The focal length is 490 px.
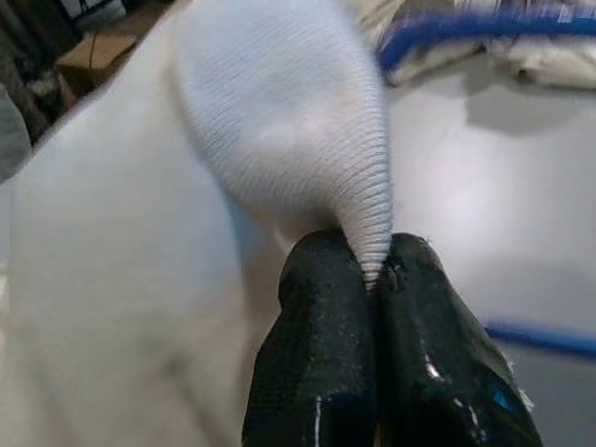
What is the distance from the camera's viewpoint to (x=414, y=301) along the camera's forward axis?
0.067 m

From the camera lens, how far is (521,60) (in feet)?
1.466

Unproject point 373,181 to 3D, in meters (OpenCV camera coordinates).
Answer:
(0.012, -0.007, 0.079)

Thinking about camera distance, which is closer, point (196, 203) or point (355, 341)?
point (355, 341)

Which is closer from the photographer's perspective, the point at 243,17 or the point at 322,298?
the point at 322,298

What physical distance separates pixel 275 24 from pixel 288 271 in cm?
5.1

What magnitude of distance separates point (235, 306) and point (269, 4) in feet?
0.208

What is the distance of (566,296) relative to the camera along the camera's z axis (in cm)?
28.9

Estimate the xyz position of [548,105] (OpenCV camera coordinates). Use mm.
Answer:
(226, -106, 426)

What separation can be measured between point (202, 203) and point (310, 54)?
3.8 cm

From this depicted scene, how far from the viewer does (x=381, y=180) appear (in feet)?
0.258

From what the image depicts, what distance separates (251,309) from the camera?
4.17 inches

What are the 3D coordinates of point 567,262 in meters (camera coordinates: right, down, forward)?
(0.175, 0.025, 0.306)

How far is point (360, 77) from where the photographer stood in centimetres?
8.7

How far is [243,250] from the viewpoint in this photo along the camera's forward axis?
4.09 inches

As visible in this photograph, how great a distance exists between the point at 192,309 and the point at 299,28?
63 mm

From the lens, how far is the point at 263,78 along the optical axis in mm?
95

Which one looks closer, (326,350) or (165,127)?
(326,350)

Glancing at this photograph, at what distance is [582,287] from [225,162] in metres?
0.275

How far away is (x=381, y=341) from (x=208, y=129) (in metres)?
0.056

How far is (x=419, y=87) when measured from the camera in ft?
1.655
